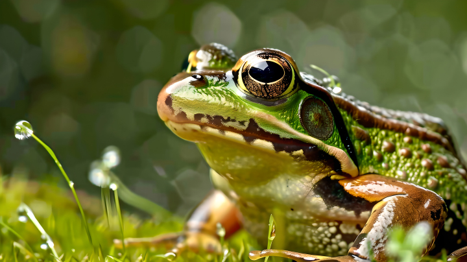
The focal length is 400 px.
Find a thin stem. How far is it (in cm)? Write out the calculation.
Position in the image: (66, 178)
Edges: (21, 124), (92, 245)
Span in pixels = √((92 − 21)² + (245 − 124)²) = 140 px
Actual span ≈ 2.2 cm
Distance from the camera = focal length × actual span ÷ span in pixels = 400 × 2.2 ÷ 140 = 6.3 cm
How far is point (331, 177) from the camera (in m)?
0.065
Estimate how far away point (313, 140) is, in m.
0.063
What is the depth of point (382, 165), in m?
0.069
